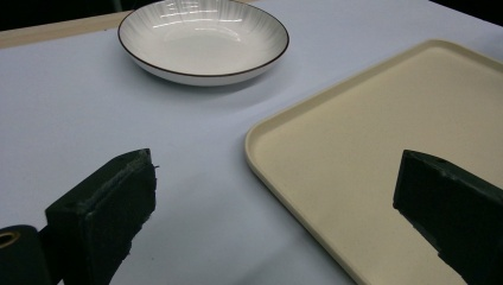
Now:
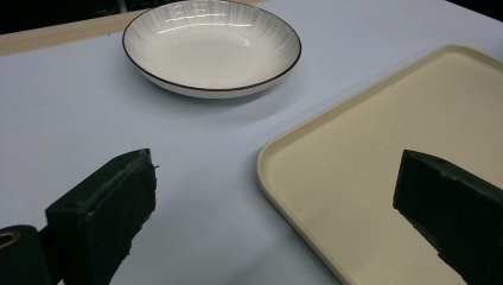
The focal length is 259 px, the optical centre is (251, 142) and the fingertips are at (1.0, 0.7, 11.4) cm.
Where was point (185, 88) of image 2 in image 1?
[178, 74]
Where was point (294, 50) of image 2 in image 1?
[283, 42]
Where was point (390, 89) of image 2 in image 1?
[377, 80]
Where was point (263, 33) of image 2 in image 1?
[254, 28]
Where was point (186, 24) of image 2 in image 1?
[180, 19]
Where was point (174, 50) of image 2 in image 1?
[169, 43]
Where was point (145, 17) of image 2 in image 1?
[140, 12]
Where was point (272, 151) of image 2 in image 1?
[258, 133]
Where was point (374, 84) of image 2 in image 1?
[359, 74]
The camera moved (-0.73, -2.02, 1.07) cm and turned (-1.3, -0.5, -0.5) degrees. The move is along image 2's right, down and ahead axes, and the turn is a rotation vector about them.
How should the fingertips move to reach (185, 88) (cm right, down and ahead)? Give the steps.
Match in image 1: (178, 74)
Lens distortion: small
Without the rotation = (178, 74) rotated by (1.3, 0.5, 0.5) degrees = (181, 67)
Shift in y = 67 - 88 = -21 px
Pixels from centre = 67 - 142 = -75 px
Depth = (focal length × move down - pixels from centre × move ahead) / shift = (259 × (-2.02) - (-75) × 1.07) / (-21) = (-523.18 - (-80.25)) / (-21) = -442.93 / (-21) = 21.1 cm
Right of the camera = (x - centre x) × depth / focal length = (185 - 251) × 21.1 / 259 = -5.4 cm
Down from the camera = (y - centre y) × depth / focal length = (88 - 142) × 21.1 / 259 = -4.4 cm
Offset = (right, down, depth) - fingertips = (-5.4, -4.4, 21.1) - (1.0, 0.7, 11.4) = (-6.4, -5.1, 9.7) cm
If I closed now, would that point be between the fingertips? no
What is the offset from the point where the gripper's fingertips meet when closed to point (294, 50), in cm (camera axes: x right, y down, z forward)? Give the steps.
Match in image 1: (283, 42)
Lens distortion: small
Without the rotation = (283, 42) rotated by (1.3, 0.5, 0.5) degrees = (287, 35)
Shift in y = 35 - 50 = -15 px
Pixels from centre = 35 - 142 = -107 px
Depth = (focal length × move down - pixels from centre × move ahead) / shift = (259 × (-2.02) - (-107) × 1.07) / (-15) = (-523.18 - (-114.49)) / (-15) = -408.69 / (-15) = 27.2 cm
Right of the camera = (x - centre x) × depth / focal length = (294 - 251) × 27.2 / 259 = 4.5 cm
Down from the camera = (y - centre y) × depth / focal length = (50 - 142) × 27.2 / 259 = -9.7 cm
Offset = (right, down, depth) - fingertips = (4.5, -9.7, 27.2) - (1.0, 0.7, 11.4) = (3.5, -10.4, 15.8) cm
If I closed now, would that point be between the fingertips? no
